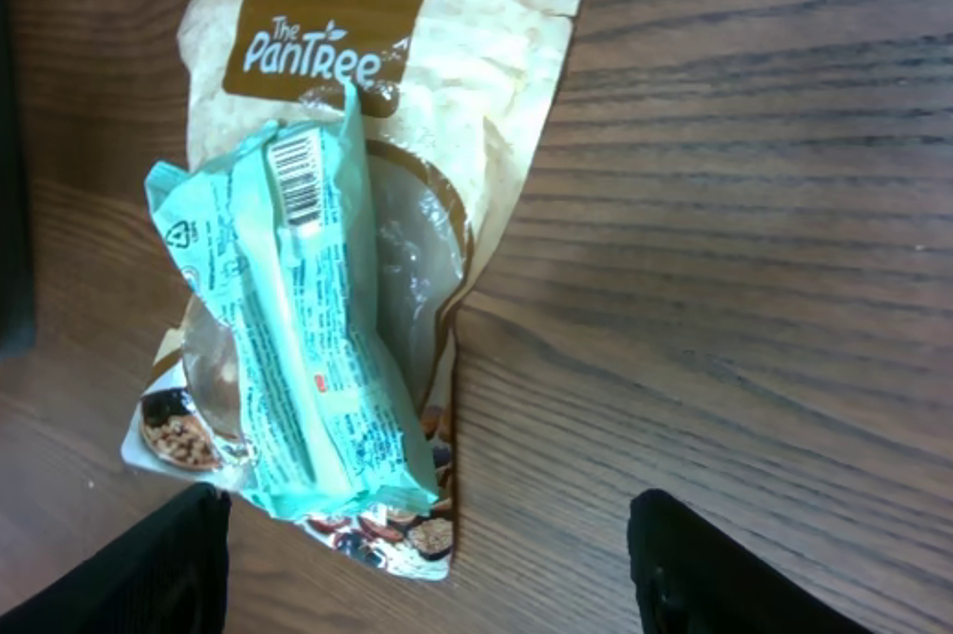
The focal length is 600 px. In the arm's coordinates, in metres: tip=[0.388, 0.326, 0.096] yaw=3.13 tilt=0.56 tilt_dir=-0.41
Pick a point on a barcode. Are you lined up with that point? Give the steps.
Barcode: at (295, 153)
Spot straight below the gripper: (615, 351)
Offset right in the image ≈ -0.083 m
Offset up in the image ≈ 0.057 m
Image right, in the arm's axes = (cos(yaw), sin(yaw)) = (cos(3.13), sin(3.13)) = (-1.000, 0.012)
Image up, in the arm's axes = (-sin(yaw), cos(yaw)) = (-0.012, -1.000)
Move = offset right × image right + offset up × image up = -0.083 × (-1.000, 0.012) + 0.057 × (-0.012, -1.000) = (0.082, -0.058) m
Target = tip + move = (0.388, 0.326) + (0.082, -0.058) = (0.470, 0.268) m
Length of the move = √(0.082² + (-0.058)²) = 0.100 m
Lined up (within 0.02 m)? 0.100 ≥ 0.02, so no
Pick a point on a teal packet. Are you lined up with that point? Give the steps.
Teal packet: at (262, 218)
Spot straight below the gripper: (615, 351)
Offset right in the image ≈ -0.088 m
Offset up in the image ≈ 0.039 m
Image right, in the arm's axes = (cos(yaw), sin(yaw)) = (cos(3.13), sin(3.13)) = (-1.000, 0.012)
Image up, in the arm's axes = (-sin(yaw), cos(yaw)) = (-0.012, -1.000)
Move = offset right × image right + offset up × image up = -0.088 × (-1.000, 0.012) + 0.039 × (-0.012, -1.000) = (0.088, -0.040) m
Target = tip + move = (0.388, 0.326) + (0.088, -0.040) = (0.476, 0.286) m
Length of the move = √(0.088² + (-0.040)²) = 0.097 m
Lined up (within 0.02 m)? 0.097 ≥ 0.02, so no
